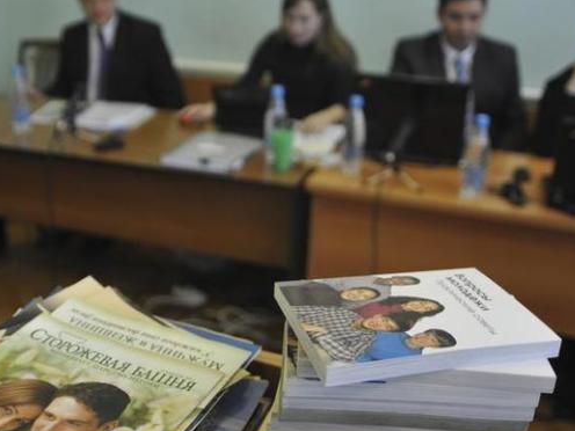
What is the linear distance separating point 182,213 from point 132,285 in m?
0.64

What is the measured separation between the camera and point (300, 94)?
2.77 metres

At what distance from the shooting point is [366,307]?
722mm

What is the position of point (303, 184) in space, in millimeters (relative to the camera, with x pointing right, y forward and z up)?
(46, 2044, 92)

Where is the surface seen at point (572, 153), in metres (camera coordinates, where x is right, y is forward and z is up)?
(0.71, 1.75, 0.16)

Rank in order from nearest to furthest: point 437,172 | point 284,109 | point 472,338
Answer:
point 472,338 → point 437,172 → point 284,109

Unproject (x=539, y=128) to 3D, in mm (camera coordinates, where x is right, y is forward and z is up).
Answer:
(885, 2450, 308)

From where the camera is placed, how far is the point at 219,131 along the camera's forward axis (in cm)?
244

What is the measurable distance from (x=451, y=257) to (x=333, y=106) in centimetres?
98

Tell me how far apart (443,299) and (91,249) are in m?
2.64

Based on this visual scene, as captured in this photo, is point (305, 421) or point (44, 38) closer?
point (305, 421)

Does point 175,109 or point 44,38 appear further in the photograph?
point 44,38

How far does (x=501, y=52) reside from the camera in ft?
8.95

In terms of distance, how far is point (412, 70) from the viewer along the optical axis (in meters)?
2.72

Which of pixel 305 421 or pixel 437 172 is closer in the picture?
pixel 305 421

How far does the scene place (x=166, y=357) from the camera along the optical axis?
762 mm

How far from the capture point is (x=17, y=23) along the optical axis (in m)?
3.91

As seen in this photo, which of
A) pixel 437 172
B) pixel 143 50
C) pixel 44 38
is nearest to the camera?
pixel 437 172

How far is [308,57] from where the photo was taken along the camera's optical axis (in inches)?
110

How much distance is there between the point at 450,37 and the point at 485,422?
221 cm

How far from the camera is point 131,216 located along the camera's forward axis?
2.43 metres

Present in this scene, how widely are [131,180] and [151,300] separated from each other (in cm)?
58

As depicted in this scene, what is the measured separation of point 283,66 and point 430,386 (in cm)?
232
